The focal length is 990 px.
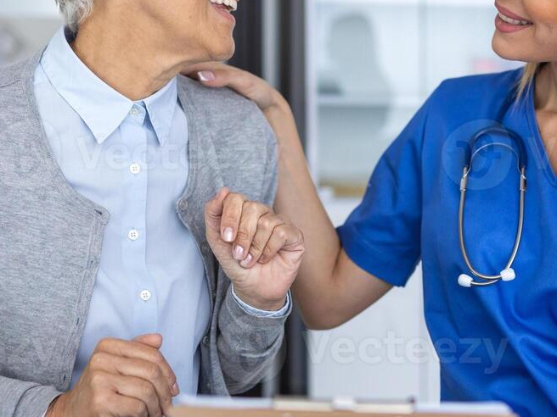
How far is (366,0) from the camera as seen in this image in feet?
11.1

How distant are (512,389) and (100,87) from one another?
2.07 feet

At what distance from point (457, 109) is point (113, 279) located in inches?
20.5

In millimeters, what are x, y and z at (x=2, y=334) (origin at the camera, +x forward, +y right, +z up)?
(1200, -328, -150)

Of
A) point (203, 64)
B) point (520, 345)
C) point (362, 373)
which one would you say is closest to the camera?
point (520, 345)

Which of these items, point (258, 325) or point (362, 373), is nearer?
point (258, 325)

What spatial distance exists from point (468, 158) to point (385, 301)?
72.5 inches

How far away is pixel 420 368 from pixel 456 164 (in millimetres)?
1956

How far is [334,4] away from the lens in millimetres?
3374

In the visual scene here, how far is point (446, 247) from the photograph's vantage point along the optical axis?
1.26 m

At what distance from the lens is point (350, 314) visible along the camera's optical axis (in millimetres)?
1470

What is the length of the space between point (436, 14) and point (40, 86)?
2.34 m

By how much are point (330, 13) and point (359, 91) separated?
0.29m

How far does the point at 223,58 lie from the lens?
1.26 meters

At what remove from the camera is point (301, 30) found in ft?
11.0

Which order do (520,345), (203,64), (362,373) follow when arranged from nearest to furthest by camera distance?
(520,345)
(203,64)
(362,373)

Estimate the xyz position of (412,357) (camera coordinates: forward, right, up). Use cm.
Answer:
(316, 43, -47)

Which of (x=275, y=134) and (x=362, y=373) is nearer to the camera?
(x=275, y=134)

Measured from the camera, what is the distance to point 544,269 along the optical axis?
1.18 meters

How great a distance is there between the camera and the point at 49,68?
1275 mm

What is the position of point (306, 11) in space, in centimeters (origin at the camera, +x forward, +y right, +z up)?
(334, 10, 67)

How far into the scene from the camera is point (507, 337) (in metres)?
1.18

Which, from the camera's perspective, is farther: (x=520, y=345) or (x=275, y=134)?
(x=275, y=134)
